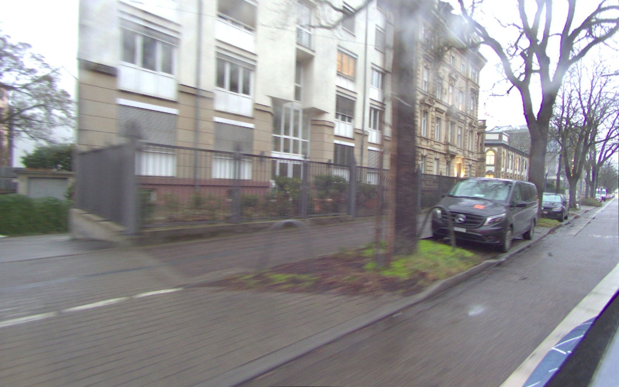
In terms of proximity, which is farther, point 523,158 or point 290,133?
point 523,158

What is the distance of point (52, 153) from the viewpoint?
2577 cm

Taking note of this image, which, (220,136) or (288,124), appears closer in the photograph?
(220,136)

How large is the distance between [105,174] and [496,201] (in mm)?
9841

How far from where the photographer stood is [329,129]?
19.4 metres

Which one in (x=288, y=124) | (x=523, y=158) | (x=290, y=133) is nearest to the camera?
(x=290, y=133)

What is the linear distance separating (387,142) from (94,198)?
8007mm

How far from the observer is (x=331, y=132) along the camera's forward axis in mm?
19598

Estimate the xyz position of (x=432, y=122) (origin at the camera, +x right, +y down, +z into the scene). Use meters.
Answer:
(11.74, -5.99, 29.53)

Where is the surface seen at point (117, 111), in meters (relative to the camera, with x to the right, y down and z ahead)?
(-6.67, -2.67, 11.35)

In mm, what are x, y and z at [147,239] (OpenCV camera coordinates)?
(-3220, 984, 6544)

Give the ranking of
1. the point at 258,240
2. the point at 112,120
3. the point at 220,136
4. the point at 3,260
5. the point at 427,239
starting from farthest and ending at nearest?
1. the point at 220,136
2. the point at 112,120
3. the point at 427,239
4. the point at 258,240
5. the point at 3,260

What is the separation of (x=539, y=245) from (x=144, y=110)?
13.9 meters

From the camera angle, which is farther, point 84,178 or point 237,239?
point 84,178

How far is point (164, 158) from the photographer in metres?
12.8

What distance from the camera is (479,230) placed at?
27.2 ft

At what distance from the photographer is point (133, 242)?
20.8 feet

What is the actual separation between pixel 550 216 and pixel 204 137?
17531 millimetres

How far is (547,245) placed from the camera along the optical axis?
9.07 metres

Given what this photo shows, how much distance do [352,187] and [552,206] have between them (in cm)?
1219

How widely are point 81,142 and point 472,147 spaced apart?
124 feet

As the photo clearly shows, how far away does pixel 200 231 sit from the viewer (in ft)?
24.1

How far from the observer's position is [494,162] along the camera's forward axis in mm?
47738
